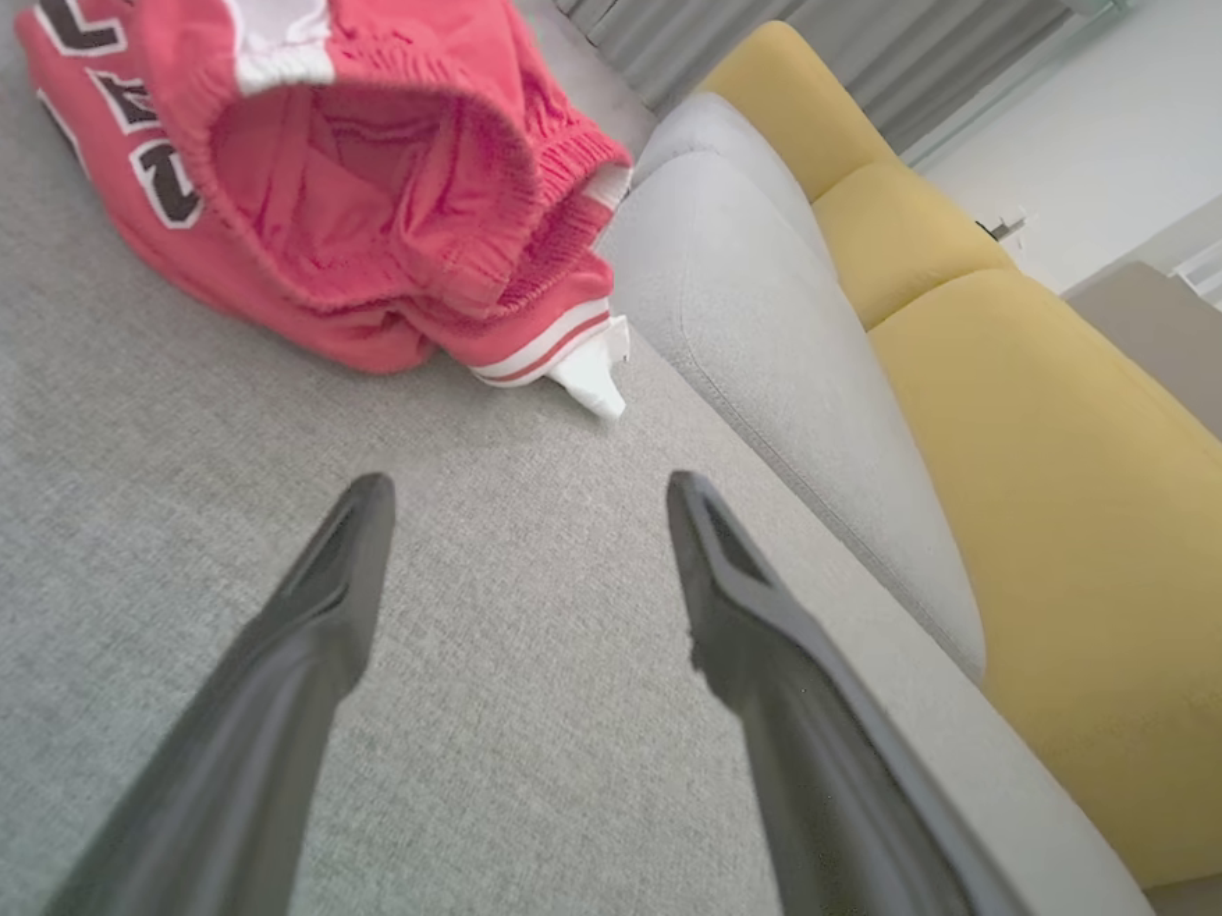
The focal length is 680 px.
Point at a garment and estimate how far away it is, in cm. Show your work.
Position in the image: (352, 169)
Edges: (71, 141), (625, 153)
Span in the image = sqrt((625 - 71)^2 + (153 - 141)^2) = 554 px
Actual span ≈ 15.5 cm
Depth = focal length * actual span / span in the image = 680 * 15.5 / 554 = 19.0 cm
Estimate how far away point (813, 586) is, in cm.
36.7
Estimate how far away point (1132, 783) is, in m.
0.674
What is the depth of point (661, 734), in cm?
21.9
